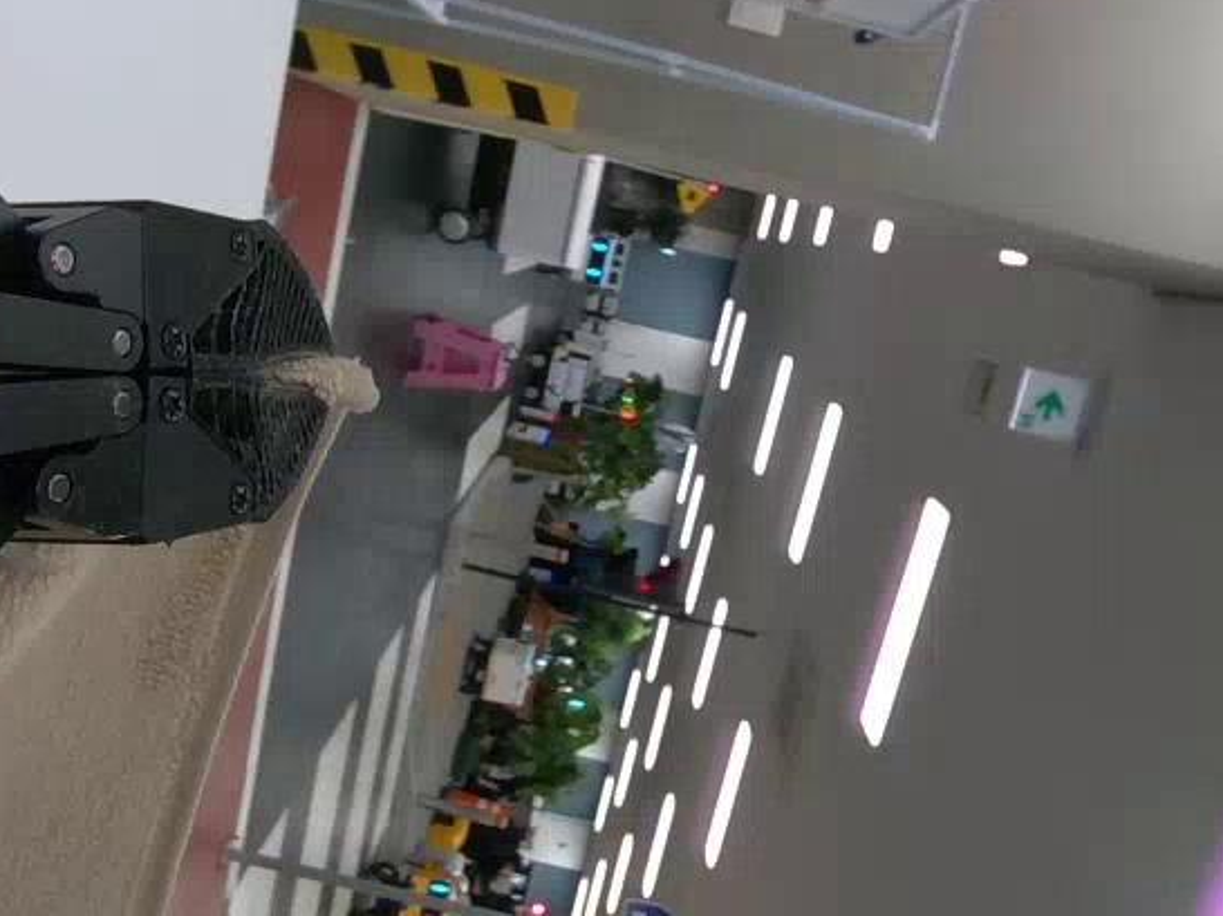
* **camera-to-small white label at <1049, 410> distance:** 304 centimeters
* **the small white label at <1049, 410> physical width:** 23 centimeters
